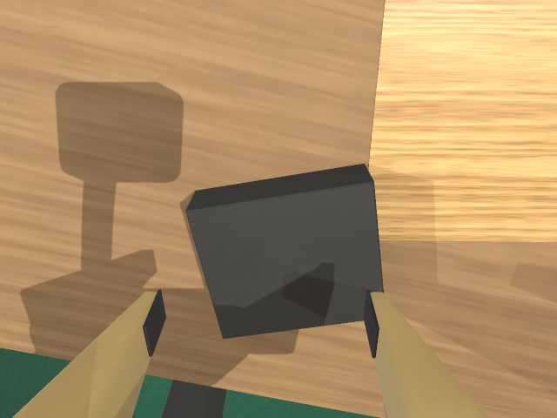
### Measure how far the box at (289, 250) and point (365, 333) are from each other.
That's roughly 8.7 cm.

### What's the range from the camera to the box at (289, 250)?
Maybe 19.6 cm.

### Which has the larger depth value, point (310, 167) or point (365, 333)?
Point (365, 333).

### If you measured straight from point (418, 208) to point (476, 151) with a ruler, what would you get?
I'd say 3.8 cm.

